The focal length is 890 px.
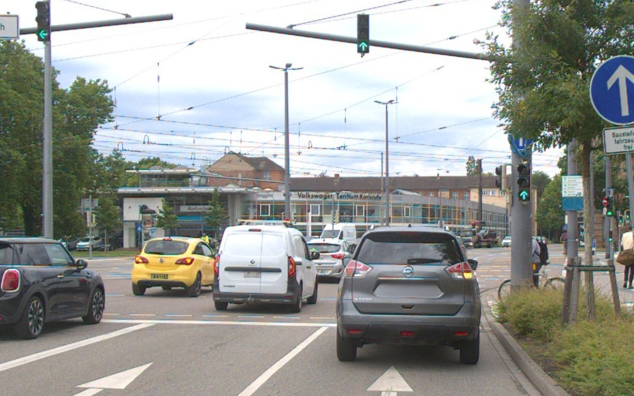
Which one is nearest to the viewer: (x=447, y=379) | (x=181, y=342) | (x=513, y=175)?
(x=447, y=379)

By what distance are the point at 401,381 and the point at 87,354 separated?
433 cm

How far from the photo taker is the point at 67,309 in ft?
46.9

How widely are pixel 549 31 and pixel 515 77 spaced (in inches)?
62.0

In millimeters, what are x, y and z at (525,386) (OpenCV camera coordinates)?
(2230, 1923, 9379)

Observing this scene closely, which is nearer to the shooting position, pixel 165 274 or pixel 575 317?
pixel 575 317

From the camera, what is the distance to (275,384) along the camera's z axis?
30.8ft

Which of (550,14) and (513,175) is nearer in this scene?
(550,14)

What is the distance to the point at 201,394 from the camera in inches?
345

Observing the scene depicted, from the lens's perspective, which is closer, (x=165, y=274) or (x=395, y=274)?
(x=395, y=274)

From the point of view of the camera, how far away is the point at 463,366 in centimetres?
1089

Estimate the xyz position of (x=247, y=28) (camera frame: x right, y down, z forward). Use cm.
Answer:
(-152, -353, 1984)

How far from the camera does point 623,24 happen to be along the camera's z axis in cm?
1086

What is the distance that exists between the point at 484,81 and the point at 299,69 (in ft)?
187

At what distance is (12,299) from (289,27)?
9.65m

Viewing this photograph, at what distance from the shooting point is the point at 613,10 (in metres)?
11.4

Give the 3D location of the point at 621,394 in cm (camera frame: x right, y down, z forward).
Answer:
(246, 152, 704)

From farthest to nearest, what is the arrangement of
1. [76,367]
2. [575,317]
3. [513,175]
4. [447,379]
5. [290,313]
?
[513,175], [290,313], [575,317], [76,367], [447,379]

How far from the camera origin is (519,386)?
9.39 m

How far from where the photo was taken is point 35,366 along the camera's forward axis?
10485 mm

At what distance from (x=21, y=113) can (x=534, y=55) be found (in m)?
73.4

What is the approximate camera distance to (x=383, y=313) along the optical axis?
408 inches

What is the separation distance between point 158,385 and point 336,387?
1.85 meters
